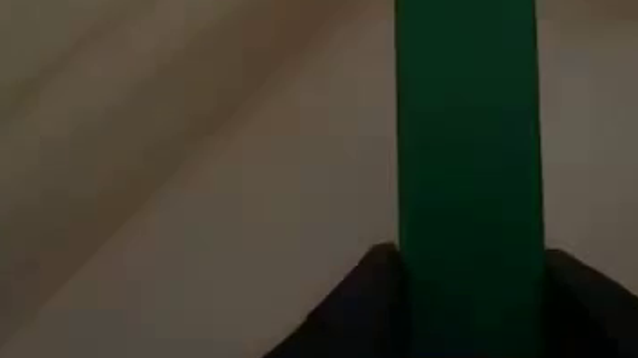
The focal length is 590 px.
estimated depth of the spot at pixel 434,301 ... 9.5 cm
the spot at pixel 168,49 z distance from camera ... 17.0 cm
the spot at pixel 454,161 distance from lens ... 9.6 cm
lens-to-spot at pixel 525,203 distance ... 9.4 cm
3D distance between the spot at pixel 454,161 and the spot at pixel 422,228 ... 1.2 cm
the spot at pixel 159,89 z-depth ... 16.8 cm
real distance the spot at pixel 168,49 to the spot at pixel 525,203 ... 11.4 cm
